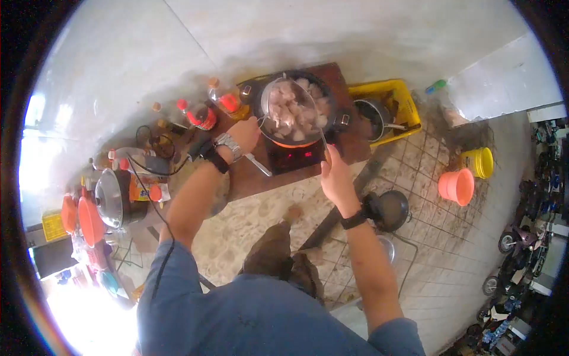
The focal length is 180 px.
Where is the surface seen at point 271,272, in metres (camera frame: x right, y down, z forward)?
(-0.090, 0.312, 0.545)

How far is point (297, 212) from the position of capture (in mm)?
1326

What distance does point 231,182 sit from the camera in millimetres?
735

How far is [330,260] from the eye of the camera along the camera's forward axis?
1427 millimetres

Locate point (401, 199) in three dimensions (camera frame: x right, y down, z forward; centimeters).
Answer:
(91.2, 18.1, 140.9)

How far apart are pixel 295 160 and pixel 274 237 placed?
39.6 centimetres

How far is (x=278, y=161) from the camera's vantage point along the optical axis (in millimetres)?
742

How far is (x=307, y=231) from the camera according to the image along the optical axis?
1388 millimetres

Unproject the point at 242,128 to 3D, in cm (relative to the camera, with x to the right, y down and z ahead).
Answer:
(-13.5, -12.1, 41.7)

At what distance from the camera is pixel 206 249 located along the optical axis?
135.8 centimetres

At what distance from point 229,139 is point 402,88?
1457 millimetres

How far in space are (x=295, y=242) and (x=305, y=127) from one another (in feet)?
3.395

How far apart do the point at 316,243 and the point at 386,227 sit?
1.987 feet

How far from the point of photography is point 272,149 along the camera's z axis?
2.426 feet

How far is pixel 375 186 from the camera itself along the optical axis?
140.7 cm

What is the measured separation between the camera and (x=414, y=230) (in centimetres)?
142.3
